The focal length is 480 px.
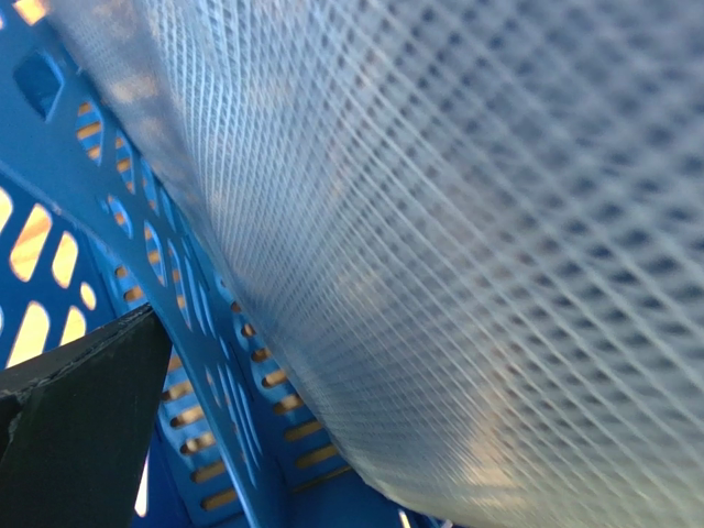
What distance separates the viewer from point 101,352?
97 millimetres

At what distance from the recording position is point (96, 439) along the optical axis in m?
0.09

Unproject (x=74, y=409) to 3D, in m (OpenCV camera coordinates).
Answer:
(-0.052, 0.027, 0.084)

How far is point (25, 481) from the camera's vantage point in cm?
7.0

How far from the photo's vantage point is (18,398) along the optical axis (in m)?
0.07

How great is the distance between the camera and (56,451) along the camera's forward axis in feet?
0.26

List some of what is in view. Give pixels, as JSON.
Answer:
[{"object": "folder", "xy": [517, 220]}]

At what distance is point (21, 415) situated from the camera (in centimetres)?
6.9

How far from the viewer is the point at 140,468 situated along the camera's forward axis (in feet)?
0.38

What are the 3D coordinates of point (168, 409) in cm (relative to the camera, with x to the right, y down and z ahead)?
(-9.8, 7.8, 24.6)

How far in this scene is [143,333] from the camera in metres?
0.12
